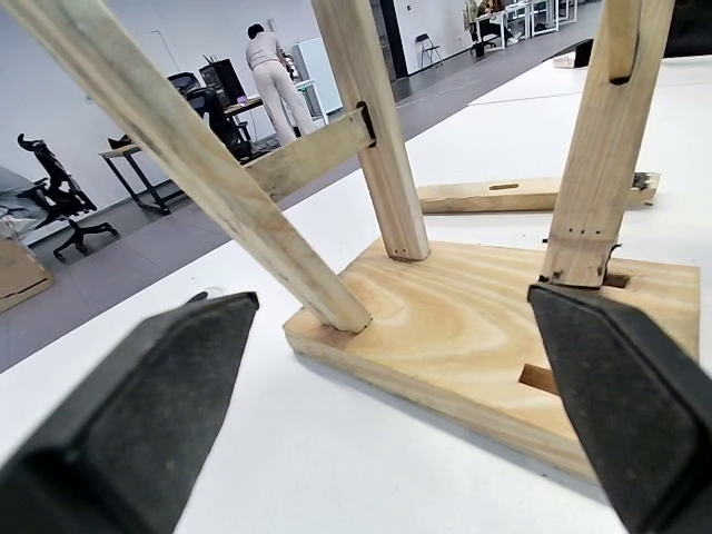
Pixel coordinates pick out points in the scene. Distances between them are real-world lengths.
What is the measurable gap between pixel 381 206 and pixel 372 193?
0.040 ft

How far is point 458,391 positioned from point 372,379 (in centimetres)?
6.3

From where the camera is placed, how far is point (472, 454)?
0.17 m

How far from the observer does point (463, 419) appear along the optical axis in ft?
0.57

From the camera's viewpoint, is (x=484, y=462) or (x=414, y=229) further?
(x=414, y=229)

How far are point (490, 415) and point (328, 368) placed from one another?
0.12 m

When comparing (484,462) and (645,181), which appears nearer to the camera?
(484,462)

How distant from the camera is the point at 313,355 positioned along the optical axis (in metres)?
0.24

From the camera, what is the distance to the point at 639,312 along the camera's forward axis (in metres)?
0.07

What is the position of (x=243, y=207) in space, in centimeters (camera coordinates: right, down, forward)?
(-5.9, -3.6, 15.8)

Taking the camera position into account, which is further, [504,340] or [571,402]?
[504,340]

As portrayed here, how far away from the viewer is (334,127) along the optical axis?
0.20 m

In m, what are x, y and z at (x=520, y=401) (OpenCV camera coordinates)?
(0.068, 0.052, 0.152)

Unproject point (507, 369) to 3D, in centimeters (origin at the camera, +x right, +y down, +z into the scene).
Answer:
(6.9, 4.2, 16.7)

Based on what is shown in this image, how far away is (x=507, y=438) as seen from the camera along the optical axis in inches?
6.23

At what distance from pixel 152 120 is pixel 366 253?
0.19 meters

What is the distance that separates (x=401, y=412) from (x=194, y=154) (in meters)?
0.17

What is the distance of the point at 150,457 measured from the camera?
5.6 cm

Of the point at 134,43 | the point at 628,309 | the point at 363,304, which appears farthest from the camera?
the point at 363,304

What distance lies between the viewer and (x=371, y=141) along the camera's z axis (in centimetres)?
22.6

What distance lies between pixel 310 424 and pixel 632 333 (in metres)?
0.18

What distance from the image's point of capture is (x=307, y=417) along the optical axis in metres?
0.21

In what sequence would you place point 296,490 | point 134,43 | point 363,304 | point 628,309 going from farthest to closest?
point 363,304 > point 296,490 > point 134,43 > point 628,309
